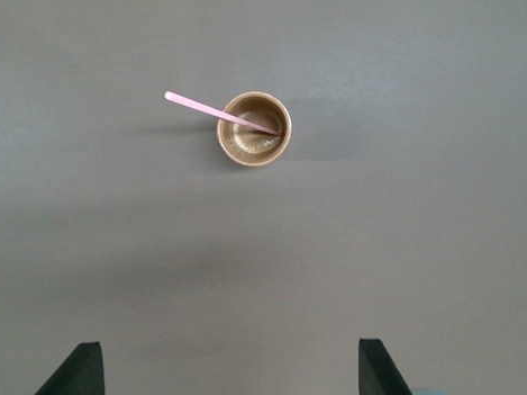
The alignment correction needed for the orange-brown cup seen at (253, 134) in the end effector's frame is 0.006 m to the right and 0.084 m up.
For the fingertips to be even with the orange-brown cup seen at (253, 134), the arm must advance 0.418 m.
